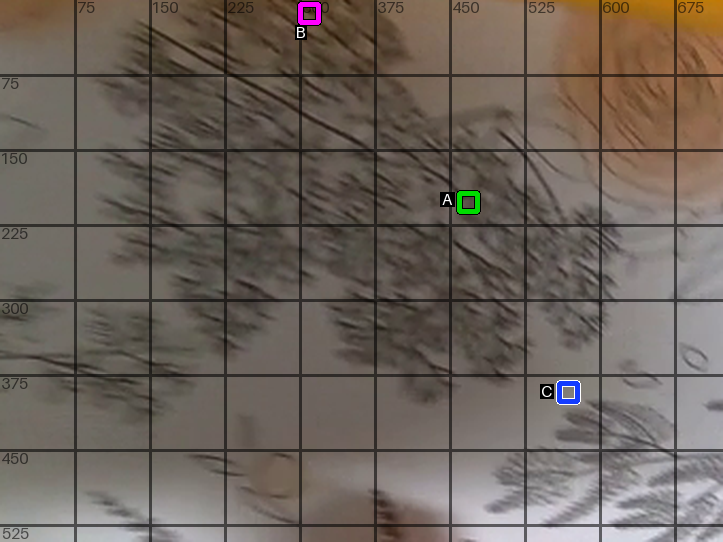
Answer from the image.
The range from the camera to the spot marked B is five inches.
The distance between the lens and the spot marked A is five inches.
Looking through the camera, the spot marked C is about five inches away.
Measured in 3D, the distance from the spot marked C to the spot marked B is three inches.
